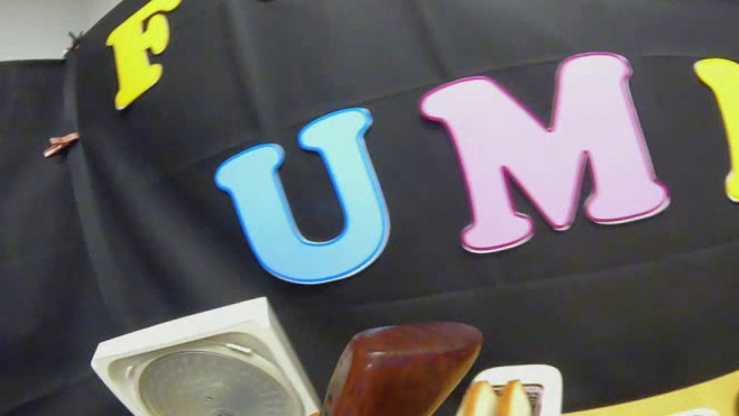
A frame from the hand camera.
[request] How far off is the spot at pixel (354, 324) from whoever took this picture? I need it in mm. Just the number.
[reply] 626
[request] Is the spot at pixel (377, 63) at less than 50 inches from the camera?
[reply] yes
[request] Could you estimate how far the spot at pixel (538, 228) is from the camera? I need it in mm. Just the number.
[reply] 532
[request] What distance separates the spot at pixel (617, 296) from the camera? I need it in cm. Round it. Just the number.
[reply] 50
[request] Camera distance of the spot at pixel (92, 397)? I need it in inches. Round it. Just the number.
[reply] 27
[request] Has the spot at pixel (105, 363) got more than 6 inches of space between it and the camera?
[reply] yes
